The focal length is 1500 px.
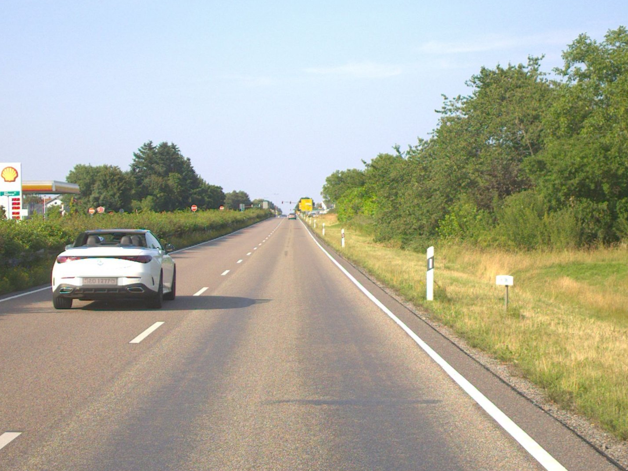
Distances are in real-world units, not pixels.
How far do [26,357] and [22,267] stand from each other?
1786 cm

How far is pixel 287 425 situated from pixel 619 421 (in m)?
2.52

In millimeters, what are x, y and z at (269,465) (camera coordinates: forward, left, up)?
(9490, 283, -1444)

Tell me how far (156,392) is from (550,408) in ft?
11.4

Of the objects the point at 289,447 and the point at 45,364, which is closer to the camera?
the point at 289,447

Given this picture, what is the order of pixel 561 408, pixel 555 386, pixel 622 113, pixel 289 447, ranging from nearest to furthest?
pixel 289 447 < pixel 561 408 < pixel 555 386 < pixel 622 113

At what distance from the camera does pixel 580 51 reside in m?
72.0

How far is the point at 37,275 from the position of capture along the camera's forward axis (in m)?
33.2

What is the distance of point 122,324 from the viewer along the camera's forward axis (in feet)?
71.8

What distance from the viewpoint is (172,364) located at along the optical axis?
15944mm

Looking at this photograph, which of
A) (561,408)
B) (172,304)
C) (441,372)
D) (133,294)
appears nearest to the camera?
(561,408)

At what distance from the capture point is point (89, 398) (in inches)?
508

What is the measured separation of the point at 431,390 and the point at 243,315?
1080 centimetres

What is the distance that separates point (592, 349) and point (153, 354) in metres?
5.19

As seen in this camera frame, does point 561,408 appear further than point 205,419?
Yes

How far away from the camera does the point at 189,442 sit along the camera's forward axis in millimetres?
10529

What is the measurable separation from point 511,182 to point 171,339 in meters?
58.1

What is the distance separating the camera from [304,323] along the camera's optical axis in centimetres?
2238

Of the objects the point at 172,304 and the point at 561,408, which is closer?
the point at 561,408

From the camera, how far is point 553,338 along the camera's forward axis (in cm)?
1953

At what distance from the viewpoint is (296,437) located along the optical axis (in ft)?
35.1

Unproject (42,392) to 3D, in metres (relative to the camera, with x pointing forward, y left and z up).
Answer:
(13.30, 2.40, -1.38)

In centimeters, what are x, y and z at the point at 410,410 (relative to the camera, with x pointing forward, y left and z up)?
(1208, -78, -140)
